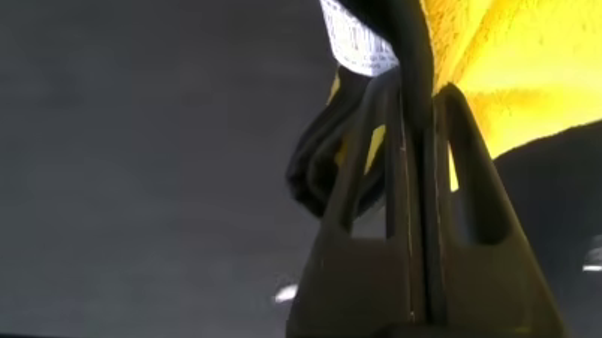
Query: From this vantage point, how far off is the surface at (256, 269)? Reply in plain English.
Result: That's 268 mm.
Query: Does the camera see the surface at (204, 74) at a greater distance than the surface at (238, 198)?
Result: no
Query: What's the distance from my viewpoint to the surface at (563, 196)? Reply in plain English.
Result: Roughly 217 mm.
